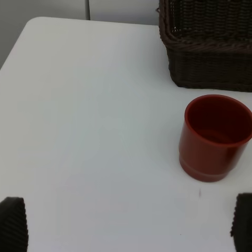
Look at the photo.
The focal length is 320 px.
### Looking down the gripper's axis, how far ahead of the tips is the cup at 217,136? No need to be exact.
0.29 m.

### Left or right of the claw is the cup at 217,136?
Right.

